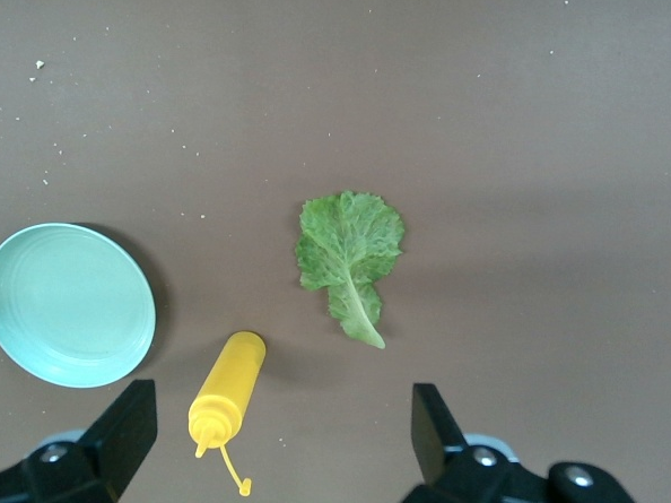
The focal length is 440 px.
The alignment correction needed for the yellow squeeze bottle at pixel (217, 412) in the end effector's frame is 0.071 m to the left and 0.113 m down.
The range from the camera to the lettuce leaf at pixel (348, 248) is 0.460 m.
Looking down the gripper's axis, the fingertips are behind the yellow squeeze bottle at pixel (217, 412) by 0.191 m.
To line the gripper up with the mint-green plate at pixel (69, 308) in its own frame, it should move 0.277 m to the left and 0.068 m down.
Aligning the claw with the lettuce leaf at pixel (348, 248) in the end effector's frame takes 0.047 m to the right and 0.010 m up.
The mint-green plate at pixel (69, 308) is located 0.447 m from the end effector's fingertips.
